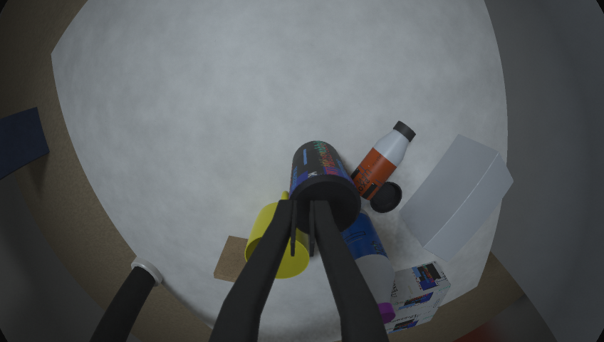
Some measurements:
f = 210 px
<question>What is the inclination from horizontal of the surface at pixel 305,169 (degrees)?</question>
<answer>90 degrees</answer>
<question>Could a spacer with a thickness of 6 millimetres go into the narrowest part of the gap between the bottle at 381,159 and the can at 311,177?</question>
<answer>Yes</answer>
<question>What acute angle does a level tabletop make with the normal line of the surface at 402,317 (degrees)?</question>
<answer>90 degrees</answer>
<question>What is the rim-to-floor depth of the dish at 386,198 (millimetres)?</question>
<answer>10 millimetres</answer>
